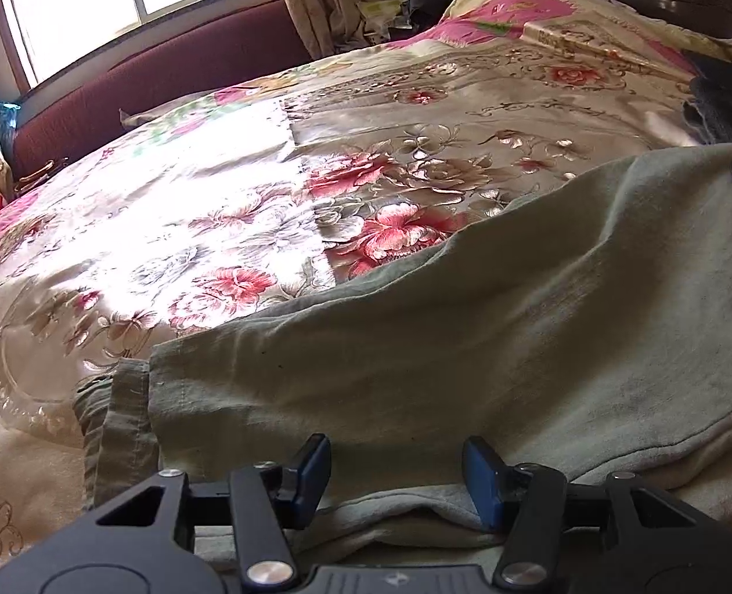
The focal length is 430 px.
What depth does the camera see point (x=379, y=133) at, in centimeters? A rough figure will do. 48 cm.
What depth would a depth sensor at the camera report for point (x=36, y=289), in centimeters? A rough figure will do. 37 cm.
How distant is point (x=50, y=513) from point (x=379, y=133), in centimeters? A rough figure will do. 47 cm.
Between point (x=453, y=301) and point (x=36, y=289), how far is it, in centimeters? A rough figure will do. 43 cm.
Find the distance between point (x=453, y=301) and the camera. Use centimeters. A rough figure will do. 17 cm.
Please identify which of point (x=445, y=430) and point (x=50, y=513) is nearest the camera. Point (x=445, y=430).
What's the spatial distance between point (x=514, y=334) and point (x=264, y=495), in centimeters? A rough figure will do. 11 cm.
